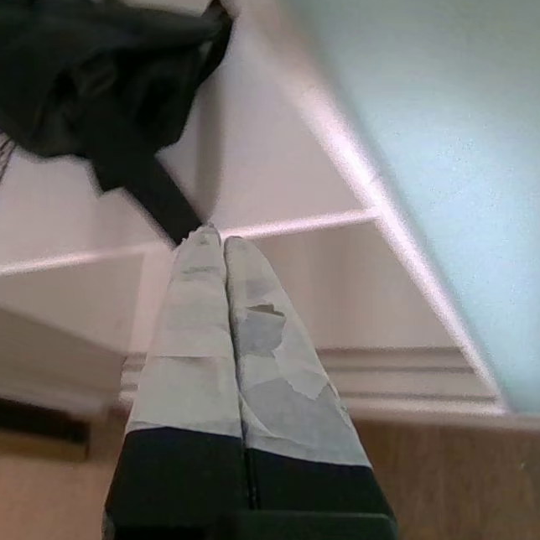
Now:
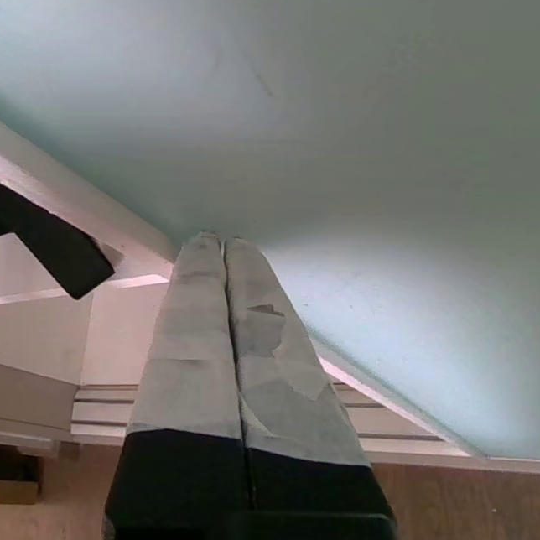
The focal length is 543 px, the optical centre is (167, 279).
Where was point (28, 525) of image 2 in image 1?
[77, 484]
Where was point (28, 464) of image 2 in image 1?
[77, 428]
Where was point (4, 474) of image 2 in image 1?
[56, 435]
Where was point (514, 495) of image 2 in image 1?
out of view
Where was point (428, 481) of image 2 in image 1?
[460, 441]
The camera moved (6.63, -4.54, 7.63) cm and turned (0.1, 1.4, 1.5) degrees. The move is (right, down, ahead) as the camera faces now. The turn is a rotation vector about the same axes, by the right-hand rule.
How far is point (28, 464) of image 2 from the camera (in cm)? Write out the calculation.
Same point in image 1: (77, 428)
Lens distortion: small
Corrected for the turn = (77, 428) rotated by (-0.1, -1.4, -1.5) degrees = (67, 432)
Shift in x = 67 - 28 = 39 px
Pixels from centre = 67 - 167 = -100 px
Depth = (focal length * move right - pixels from centre * move ahead) / shift = (543 * 6.63 - (-100) * 7.63) / 39 = (3600.09 - (-763)) / 39 = 4363.09 / 39 = 111.9 cm
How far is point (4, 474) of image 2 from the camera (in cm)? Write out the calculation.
Same point in image 1: (56, 435)
Lens distortion: small
Corrected for the turn = (56, 435) rotated by (-0.1, -1.4, -1.5) degrees = (46, 440)
Shift in x = 46 - 4 = 42 px
Pixels from centre = 46 - 167 = -121 px
Depth = (focal length * move right - pixels from centre * move ahead) / shift = (543 * 6.63 - (-121) * 7.63) / 42 = (3600.09 - (-923.23)) / 42 = 4523.32 / 42 = 107.7 cm
